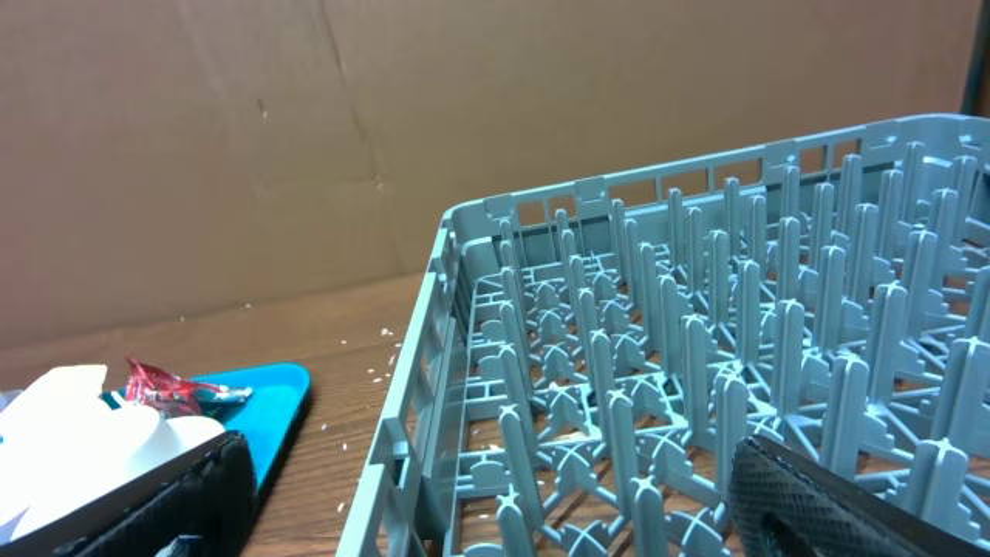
Q1. The gripper tips — how far from the red shiny snack wrapper? Use m.
A1. around 0.433 meters

